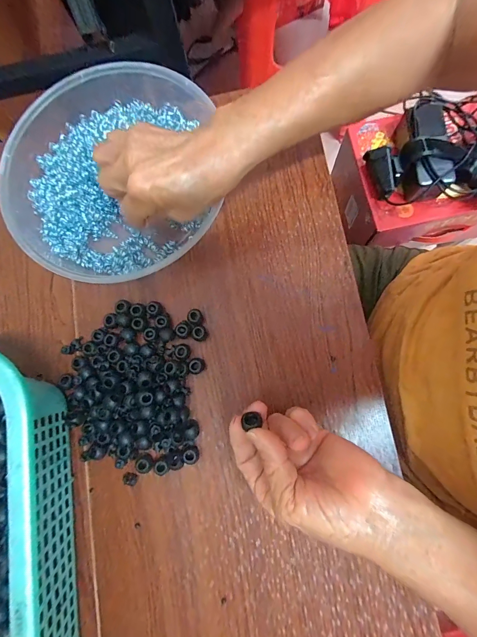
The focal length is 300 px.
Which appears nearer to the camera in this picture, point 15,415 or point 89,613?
point 15,415

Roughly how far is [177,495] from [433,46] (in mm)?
409

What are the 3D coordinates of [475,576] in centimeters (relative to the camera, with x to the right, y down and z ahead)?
(15.0, 16.2, 19.1)

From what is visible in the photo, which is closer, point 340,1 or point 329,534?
point 329,534

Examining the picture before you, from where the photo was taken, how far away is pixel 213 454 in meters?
0.28

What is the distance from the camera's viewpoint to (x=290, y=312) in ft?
0.97

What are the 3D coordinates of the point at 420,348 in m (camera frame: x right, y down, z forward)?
(0.171, 0.028, 0.284)

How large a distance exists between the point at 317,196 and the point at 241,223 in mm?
82

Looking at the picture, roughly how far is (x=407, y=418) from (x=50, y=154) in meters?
0.46

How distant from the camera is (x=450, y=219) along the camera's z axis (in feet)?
1.61

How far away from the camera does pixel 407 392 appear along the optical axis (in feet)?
0.94

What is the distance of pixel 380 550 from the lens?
0.18m

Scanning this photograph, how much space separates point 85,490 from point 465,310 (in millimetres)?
360

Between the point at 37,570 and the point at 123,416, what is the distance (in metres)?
0.11

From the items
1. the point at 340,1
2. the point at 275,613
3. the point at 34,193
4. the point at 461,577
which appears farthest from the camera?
the point at 340,1

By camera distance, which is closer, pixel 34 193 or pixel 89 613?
pixel 89 613

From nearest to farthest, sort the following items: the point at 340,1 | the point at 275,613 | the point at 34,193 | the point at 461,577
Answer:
the point at 461,577, the point at 275,613, the point at 34,193, the point at 340,1

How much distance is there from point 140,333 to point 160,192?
134mm

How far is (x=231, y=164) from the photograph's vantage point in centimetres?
22.6

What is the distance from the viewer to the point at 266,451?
0.21m

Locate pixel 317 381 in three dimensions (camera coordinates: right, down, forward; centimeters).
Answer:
(7.3, 5.8, 27.8)

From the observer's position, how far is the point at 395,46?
21.5cm

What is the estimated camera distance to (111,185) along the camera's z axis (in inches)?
9.75
